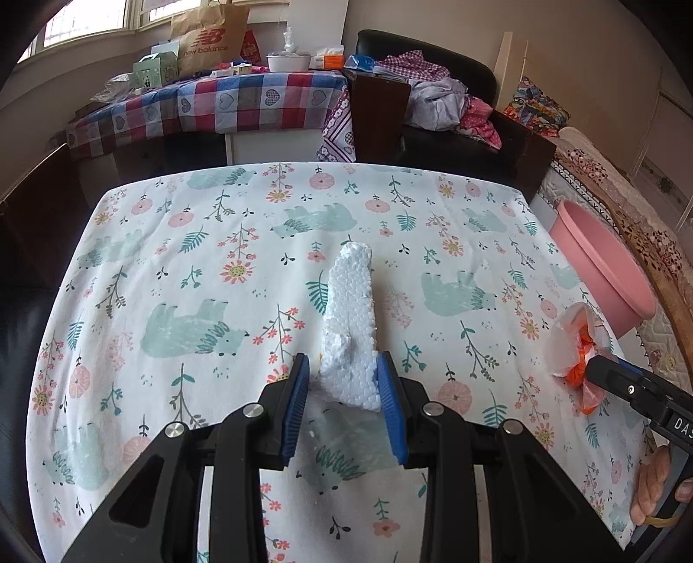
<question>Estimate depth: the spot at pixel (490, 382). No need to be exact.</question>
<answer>0.14 metres</answer>
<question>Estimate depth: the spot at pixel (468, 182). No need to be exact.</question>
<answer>0.28 metres</answer>
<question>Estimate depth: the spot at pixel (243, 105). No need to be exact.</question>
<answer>0.65 metres</answer>
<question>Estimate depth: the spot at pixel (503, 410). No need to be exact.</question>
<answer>0.13 metres</answer>
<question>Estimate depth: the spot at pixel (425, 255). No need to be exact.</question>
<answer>0.20 metres</answer>
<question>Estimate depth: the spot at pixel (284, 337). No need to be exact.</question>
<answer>0.14 metres</answer>
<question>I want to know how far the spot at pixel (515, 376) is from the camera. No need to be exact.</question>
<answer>0.14 metres</answer>
